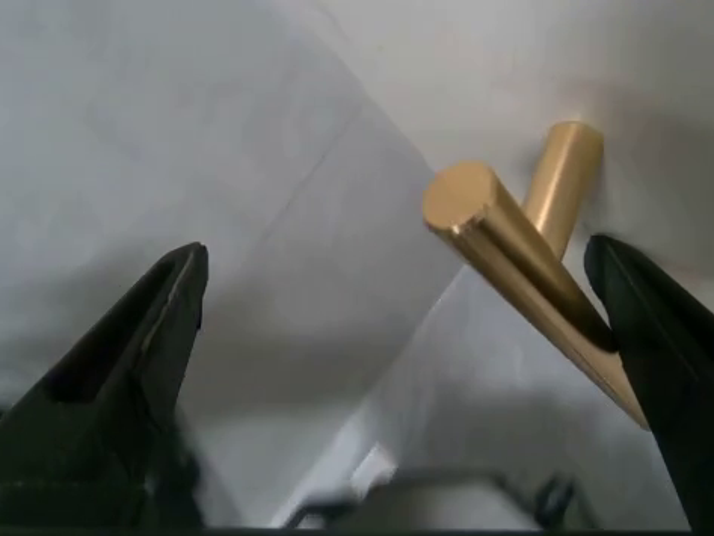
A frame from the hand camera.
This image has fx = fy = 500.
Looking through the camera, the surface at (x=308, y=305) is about 28.4 in away.
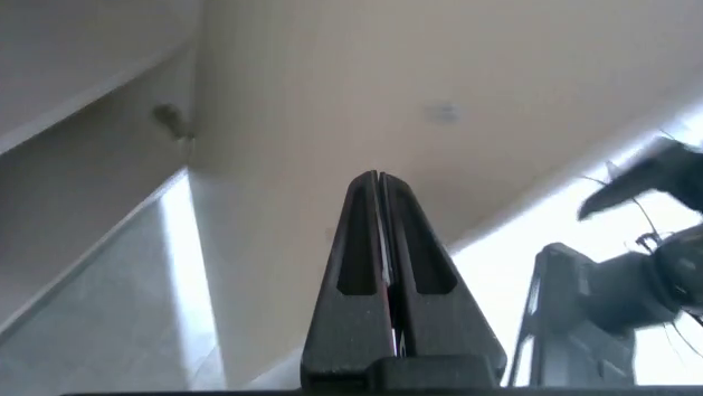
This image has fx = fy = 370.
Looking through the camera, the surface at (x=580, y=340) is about 15.0 in away.
